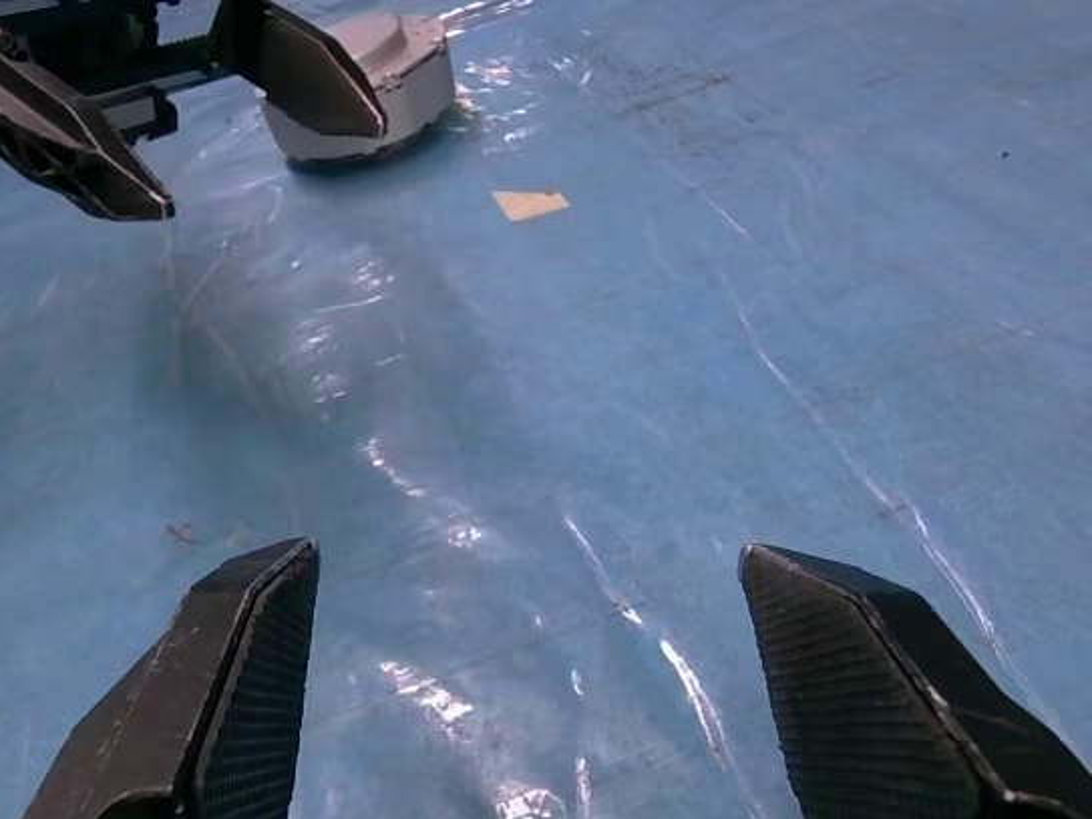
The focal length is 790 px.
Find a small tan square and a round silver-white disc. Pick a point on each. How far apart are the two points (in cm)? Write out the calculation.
Small tan square: pixel (529, 204), depth ≈ 32.5 cm
Round silver-white disc: pixel (423, 85), depth ≈ 34.8 cm
Offset in the image plane ≈ 7.6 cm
Depth offset = 34.8 - 32.5 = 2.3 cm
Distance = √(offset in the image plane² + depth offset²) = √(7.6² + 2.3²) = 7.9 cm
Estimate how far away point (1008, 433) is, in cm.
20.5
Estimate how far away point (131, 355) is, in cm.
31.7
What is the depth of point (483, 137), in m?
0.373
